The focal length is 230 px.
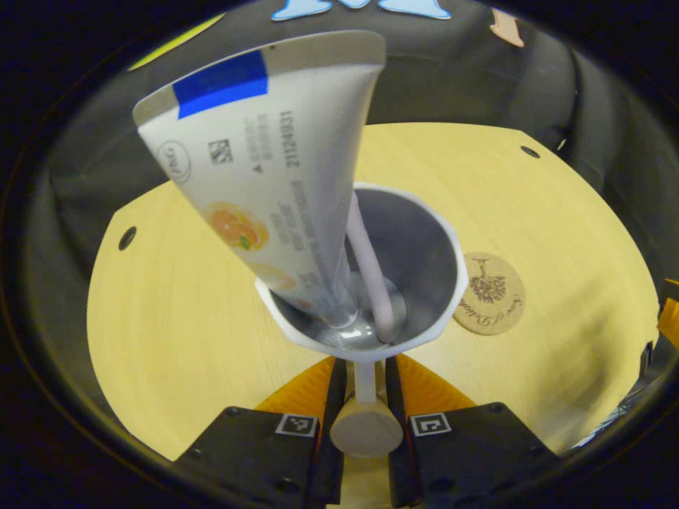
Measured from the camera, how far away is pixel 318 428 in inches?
2.31

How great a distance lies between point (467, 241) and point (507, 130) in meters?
0.498

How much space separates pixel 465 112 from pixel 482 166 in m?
0.290

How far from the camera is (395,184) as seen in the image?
26.8 centimetres

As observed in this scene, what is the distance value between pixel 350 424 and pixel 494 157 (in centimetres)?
45.5

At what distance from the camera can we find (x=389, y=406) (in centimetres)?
7.6

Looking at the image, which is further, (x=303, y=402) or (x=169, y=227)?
(x=169, y=227)

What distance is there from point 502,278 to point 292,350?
21.3 cm

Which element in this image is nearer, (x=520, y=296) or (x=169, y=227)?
(x=520, y=296)

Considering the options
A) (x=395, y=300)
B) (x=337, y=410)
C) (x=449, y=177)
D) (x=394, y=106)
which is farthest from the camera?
(x=394, y=106)

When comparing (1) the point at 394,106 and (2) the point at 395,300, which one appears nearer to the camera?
(2) the point at 395,300

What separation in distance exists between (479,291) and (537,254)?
0.112 m

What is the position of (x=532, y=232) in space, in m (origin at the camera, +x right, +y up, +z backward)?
(0.244, 0.035, -0.209)

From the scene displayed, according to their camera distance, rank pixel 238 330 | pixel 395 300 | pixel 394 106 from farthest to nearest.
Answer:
pixel 394 106
pixel 238 330
pixel 395 300

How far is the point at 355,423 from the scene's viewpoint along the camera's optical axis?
2.37 inches

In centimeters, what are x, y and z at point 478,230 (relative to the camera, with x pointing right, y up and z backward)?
(15.5, 3.3, -21.8)

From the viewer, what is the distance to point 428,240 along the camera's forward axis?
0.097m

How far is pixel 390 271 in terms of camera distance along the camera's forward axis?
0.438 ft

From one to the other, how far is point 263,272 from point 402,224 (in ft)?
0.225

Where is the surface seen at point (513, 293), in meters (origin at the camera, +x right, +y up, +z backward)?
(0.171, -0.042, -0.172)

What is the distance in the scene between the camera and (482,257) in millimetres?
198

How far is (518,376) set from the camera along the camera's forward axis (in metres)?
0.126

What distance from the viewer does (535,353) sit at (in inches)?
5.27
